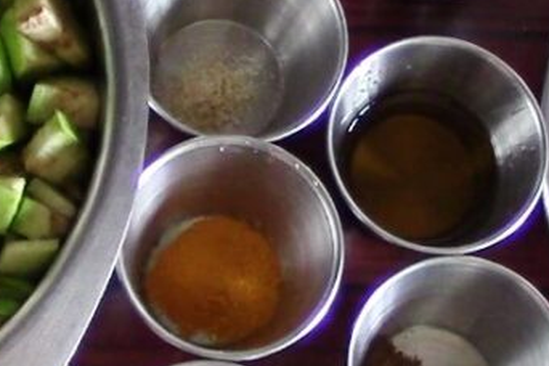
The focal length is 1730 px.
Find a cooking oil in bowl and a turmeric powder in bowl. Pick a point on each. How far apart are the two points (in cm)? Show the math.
Cooking oil in bowl: at (421, 167), depth ~ 49.1 cm
Turmeric powder in bowl: at (214, 281), depth ~ 46.9 cm
Offset across the image ~ 6.5 cm
Depth offset = 49.1 - 46.9 = 2.2 cm
Distance = sqrt(offset across the image**2 + depth offset**2) = sqrt(6.5**2 + 2.2**2) = 6.9 cm
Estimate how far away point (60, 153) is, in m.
0.432
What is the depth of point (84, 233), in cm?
41.4
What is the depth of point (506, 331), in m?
0.474
